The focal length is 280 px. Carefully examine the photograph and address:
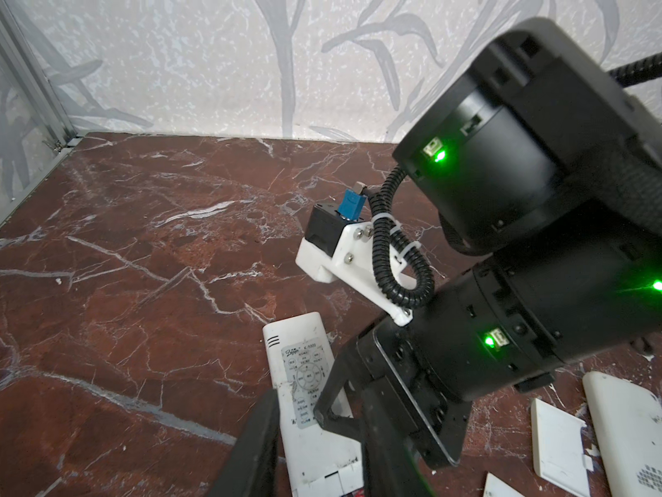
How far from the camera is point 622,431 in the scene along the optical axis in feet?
0.75

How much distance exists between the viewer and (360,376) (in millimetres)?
156

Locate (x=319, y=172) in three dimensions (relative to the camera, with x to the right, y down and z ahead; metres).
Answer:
(-0.020, -0.115, 0.449)

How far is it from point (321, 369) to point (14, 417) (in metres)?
0.23

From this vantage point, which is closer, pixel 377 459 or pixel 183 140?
pixel 377 459

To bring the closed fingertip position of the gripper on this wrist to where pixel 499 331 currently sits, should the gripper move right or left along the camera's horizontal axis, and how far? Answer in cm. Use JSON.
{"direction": "right", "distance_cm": 7.9}

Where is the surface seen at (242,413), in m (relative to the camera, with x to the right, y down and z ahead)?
(-0.071, 0.124, 0.222)

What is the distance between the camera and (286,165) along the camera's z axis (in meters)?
0.45

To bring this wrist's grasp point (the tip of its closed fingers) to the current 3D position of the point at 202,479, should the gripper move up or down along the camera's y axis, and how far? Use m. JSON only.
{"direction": "down", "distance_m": 0.101}

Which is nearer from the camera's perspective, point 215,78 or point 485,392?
point 485,392

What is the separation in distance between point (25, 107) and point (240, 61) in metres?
0.34

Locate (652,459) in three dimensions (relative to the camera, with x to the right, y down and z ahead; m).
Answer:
(0.244, 0.149, 0.219)

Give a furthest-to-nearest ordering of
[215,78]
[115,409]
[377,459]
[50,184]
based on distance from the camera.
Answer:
1. [215,78]
2. [50,184]
3. [115,409]
4. [377,459]

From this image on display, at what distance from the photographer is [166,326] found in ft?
0.85

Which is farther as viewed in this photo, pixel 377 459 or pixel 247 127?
pixel 247 127

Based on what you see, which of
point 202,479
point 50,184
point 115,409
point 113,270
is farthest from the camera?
point 50,184

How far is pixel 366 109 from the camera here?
528 mm

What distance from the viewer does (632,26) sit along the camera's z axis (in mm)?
488

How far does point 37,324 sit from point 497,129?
37.4 cm

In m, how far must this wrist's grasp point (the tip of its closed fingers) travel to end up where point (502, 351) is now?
0.09

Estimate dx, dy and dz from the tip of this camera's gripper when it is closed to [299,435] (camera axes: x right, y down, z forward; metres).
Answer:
(-0.020, 0.076, 0.108)

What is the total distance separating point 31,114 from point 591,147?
0.68 meters

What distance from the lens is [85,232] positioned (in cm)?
32.0

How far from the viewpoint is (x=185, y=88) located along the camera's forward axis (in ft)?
1.53

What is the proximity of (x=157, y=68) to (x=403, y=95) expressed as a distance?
424 mm

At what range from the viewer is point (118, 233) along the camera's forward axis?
325mm

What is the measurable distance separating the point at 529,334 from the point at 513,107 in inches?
3.42
